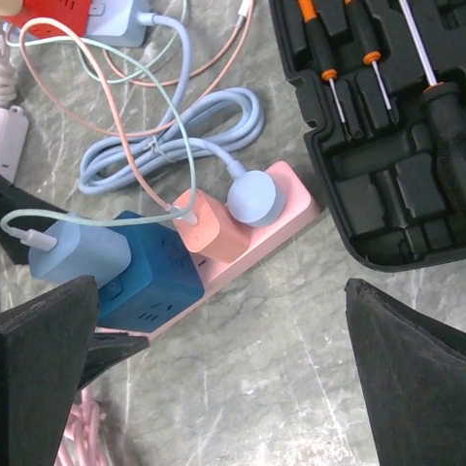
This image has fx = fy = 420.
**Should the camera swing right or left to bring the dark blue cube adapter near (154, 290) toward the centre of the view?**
Left

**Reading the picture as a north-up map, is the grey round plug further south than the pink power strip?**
No

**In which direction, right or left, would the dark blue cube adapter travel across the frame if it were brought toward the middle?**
Right

